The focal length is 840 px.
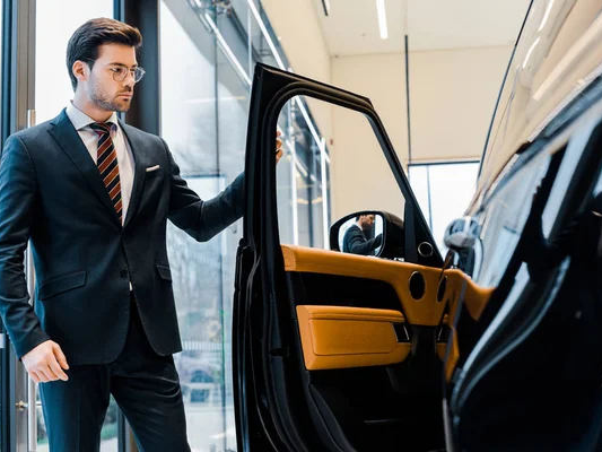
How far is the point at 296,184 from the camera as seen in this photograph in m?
6.79

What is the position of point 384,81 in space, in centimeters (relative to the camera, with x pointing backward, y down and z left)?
(-951, -164, -95)

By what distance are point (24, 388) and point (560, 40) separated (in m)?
1.74

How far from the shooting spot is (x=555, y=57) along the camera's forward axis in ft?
3.60

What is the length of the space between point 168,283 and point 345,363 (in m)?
0.44

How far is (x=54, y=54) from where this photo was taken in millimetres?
2620

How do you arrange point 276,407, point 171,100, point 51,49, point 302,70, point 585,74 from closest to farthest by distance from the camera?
point 585,74 → point 276,407 → point 51,49 → point 171,100 → point 302,70

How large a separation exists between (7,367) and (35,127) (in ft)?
2.59

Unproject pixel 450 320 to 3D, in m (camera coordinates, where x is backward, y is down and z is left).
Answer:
(-1.19, 0.13, -0.21)

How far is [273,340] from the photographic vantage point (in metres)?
1.64

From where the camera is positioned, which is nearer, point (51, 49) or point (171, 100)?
point (51, 49)

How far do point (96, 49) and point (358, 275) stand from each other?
2.46ft

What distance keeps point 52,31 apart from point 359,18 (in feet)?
20.5

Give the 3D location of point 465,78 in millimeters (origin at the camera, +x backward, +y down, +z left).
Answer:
(-9400, -1655, -1851)

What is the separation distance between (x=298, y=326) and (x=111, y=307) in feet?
1.25

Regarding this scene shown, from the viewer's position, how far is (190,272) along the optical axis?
3.54 m

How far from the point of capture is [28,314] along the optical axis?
62.2 inches

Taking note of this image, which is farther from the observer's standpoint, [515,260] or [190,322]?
[190,322]

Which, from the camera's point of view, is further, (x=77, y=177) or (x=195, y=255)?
(x=195, y=255)

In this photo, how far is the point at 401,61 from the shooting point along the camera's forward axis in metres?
9.53

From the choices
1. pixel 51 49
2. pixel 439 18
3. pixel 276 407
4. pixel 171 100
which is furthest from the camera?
pixel 439 18

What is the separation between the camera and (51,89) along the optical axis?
8.40 feet

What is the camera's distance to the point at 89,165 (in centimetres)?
174
